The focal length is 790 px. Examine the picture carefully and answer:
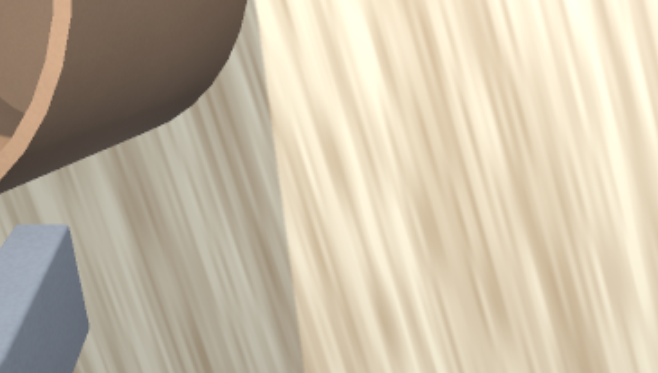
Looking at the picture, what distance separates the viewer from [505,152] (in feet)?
0.621

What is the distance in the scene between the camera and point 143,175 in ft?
0.700

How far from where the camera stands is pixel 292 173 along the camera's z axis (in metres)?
0.203

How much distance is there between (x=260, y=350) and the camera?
0.219m

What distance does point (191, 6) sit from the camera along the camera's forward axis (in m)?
0.162

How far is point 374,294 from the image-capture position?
0.678 feet

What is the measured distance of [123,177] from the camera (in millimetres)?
215

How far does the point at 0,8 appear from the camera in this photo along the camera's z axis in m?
0.206
